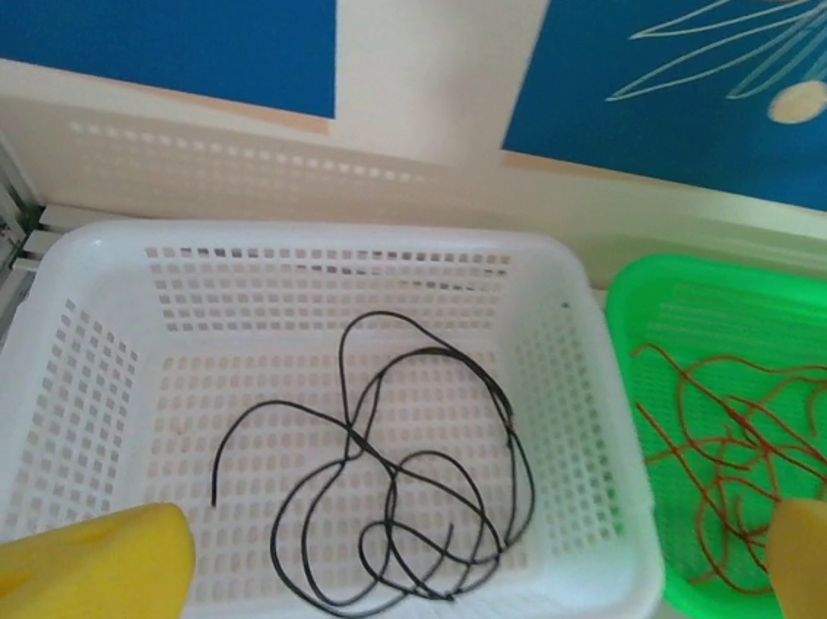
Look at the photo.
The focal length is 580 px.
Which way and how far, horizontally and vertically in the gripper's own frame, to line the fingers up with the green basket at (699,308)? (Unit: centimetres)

Right by 19.1 centimetres; down by 13.0 centimetres.

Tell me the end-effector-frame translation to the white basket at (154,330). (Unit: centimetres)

Left by 22.7 centimetres; down by 11.1 centimetres; forward by 29.0 centimetres.

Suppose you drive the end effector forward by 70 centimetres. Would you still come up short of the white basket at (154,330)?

No.

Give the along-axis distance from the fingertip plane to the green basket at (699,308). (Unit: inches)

Roughly 14.7 inches.

